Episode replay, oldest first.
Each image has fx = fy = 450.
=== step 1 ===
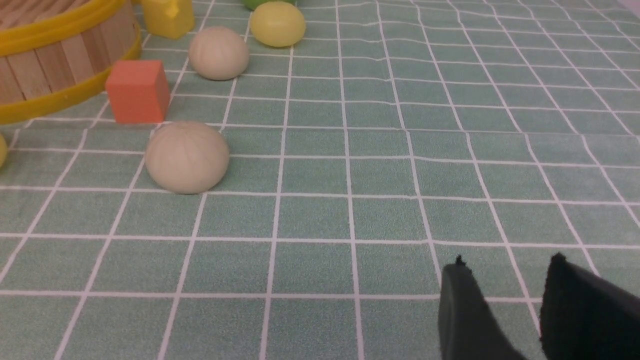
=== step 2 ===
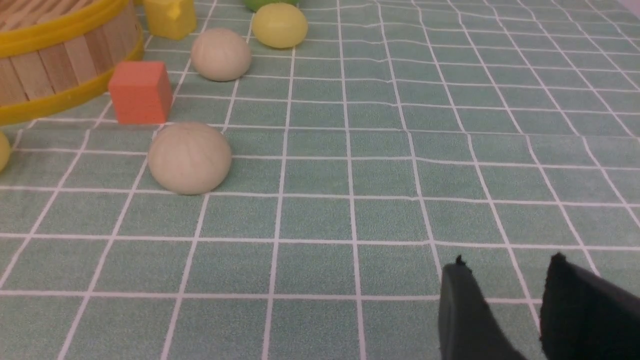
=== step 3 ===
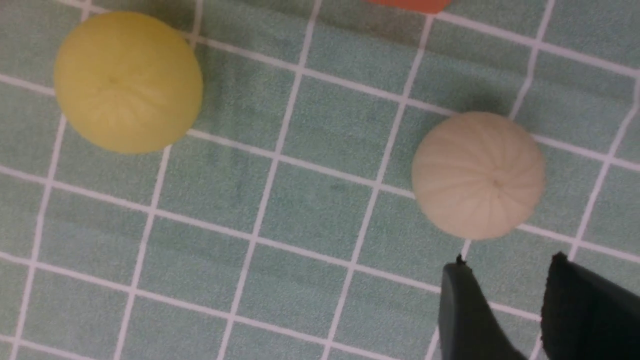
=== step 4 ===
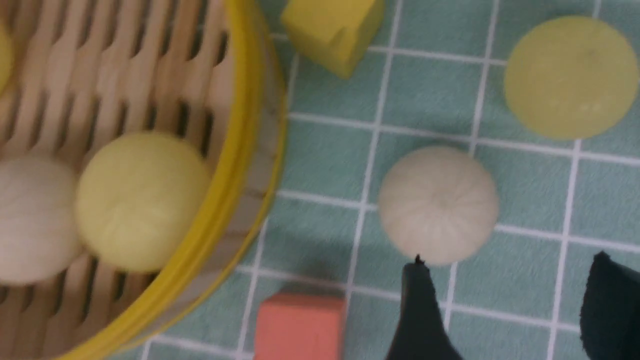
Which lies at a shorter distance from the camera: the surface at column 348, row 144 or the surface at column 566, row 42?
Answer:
surface at column 566, row 42
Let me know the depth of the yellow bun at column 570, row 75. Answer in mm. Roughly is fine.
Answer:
186
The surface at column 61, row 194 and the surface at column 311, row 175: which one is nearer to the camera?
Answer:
surface at column 61, row 194
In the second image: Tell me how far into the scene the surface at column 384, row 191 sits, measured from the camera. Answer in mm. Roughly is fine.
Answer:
308
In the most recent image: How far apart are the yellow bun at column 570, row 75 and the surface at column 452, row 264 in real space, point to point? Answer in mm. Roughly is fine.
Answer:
96
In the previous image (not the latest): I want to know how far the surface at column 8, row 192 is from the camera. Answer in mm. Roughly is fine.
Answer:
207
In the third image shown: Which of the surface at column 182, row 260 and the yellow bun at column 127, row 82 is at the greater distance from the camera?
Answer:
surface at column 182, row 260
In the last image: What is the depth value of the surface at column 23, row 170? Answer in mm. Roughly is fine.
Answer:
185
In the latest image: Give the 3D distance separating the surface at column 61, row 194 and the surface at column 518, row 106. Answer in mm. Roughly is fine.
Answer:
197
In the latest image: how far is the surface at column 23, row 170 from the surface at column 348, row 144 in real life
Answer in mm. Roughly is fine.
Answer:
141
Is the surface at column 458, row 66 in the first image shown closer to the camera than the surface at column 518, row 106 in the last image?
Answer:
nope
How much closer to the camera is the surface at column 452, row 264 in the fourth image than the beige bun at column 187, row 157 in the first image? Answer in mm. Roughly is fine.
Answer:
59
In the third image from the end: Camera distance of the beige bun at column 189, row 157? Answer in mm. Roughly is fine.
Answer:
276
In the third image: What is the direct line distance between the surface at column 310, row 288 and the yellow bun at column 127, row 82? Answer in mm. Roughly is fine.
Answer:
117
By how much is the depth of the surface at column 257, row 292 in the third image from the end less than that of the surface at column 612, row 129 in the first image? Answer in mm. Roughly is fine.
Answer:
132
